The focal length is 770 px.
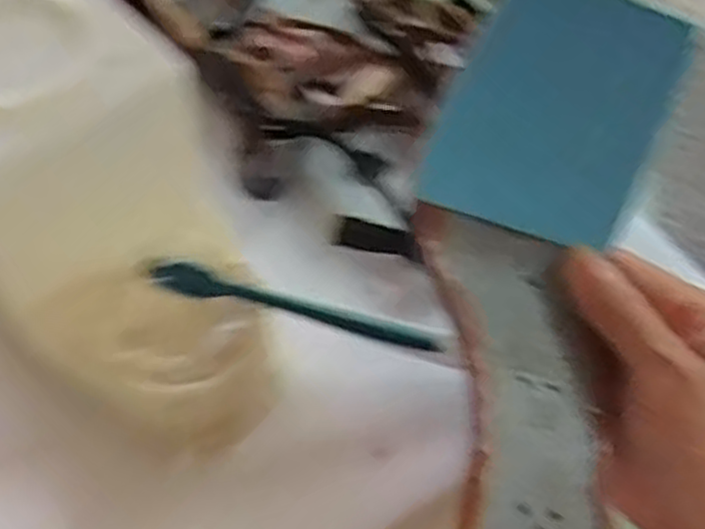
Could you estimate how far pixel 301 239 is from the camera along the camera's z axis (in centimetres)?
38.3

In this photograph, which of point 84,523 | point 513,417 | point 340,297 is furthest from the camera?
point 340,297

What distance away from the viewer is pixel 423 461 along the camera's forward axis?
0.311 m

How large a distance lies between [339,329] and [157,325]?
77mm

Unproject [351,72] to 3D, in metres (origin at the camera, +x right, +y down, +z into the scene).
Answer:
(-0.001, -0.107, 0.439)

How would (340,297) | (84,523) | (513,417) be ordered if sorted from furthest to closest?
(340,297) → (84,523) → (513,417)

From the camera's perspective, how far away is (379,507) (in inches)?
12.18

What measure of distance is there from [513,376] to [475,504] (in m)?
0.048

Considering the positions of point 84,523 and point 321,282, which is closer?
point 84,523

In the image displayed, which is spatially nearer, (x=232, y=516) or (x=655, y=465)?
(x=655, y=465)

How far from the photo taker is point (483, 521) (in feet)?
0.805

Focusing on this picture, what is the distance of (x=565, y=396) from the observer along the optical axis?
273 mm

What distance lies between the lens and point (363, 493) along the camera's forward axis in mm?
311

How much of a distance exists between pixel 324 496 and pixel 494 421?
9.0 centimetres

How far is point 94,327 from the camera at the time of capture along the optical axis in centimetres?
31.0

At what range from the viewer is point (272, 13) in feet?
1.568

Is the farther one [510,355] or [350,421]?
[350,421]

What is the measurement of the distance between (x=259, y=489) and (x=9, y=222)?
14.5 centimetres

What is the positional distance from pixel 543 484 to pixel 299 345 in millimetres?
109

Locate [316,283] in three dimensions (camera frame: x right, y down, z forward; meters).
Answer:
(-0.018, 0.009, 0.375)

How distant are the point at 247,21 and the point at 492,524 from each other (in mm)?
335

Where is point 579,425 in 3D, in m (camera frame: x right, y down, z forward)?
(0.078, 0.056, 0.269)

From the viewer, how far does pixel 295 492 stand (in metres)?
0.310
